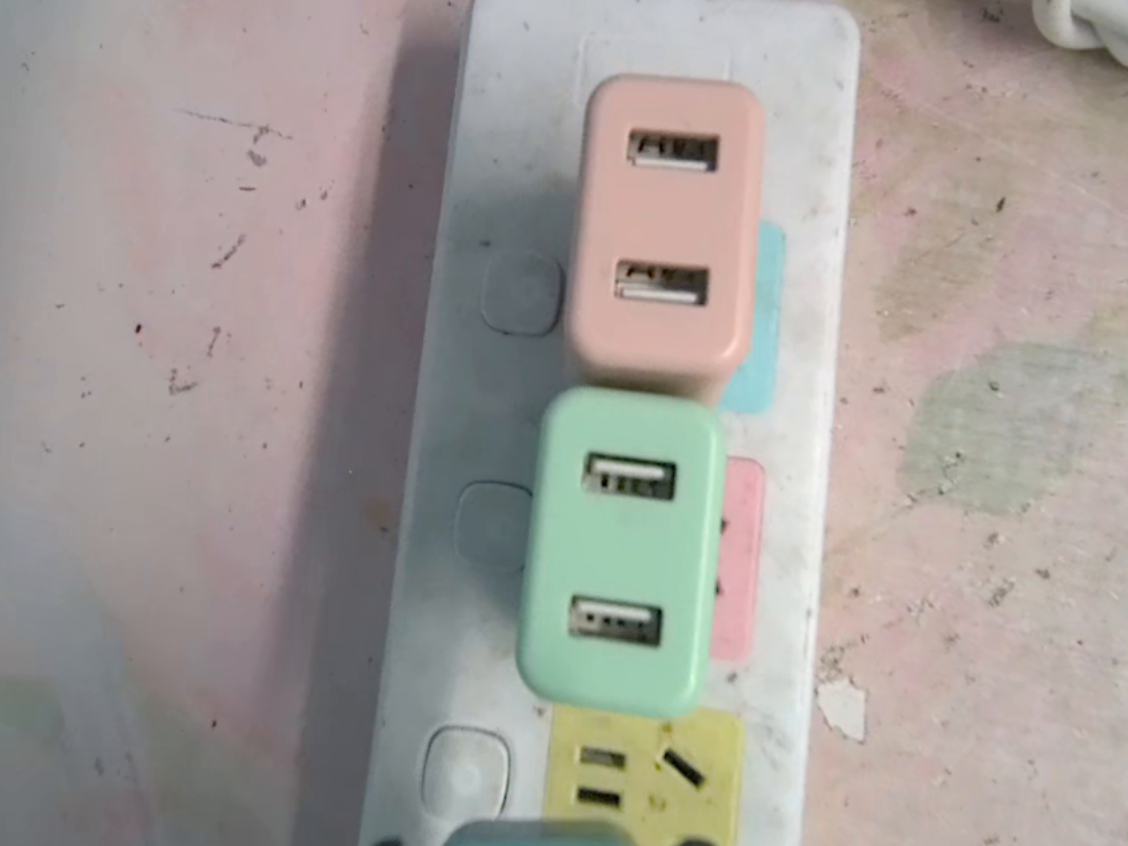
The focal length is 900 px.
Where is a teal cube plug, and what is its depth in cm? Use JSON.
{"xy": [629, 451], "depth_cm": 12.5}
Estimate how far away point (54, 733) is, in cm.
19.9
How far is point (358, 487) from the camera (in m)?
0.20
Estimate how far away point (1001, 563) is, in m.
0.19
